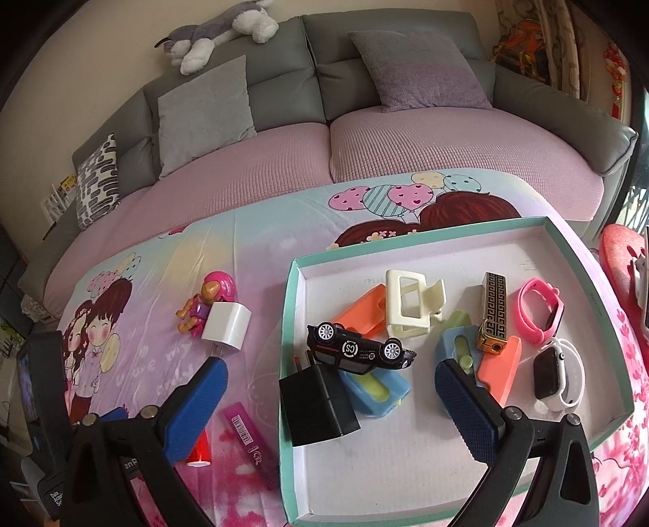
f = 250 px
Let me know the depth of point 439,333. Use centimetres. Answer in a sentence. The camera sees point 439,333 at a depth of 18.9 centimetres.
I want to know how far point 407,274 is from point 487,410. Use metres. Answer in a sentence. A straight line from point 407,274 to point 487,410 would be 0.145 metres long.
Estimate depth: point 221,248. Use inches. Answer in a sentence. Seen from the camera, point 221,248 lies at a depth of 13.1 inches.
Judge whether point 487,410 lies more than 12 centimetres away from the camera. No
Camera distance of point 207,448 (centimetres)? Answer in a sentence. Point 207,448 sits 16.7 centimetres from the camera.
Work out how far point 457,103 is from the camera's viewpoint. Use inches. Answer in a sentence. In camera coordinates, point 457,103 has a depth of 22.2 inches.
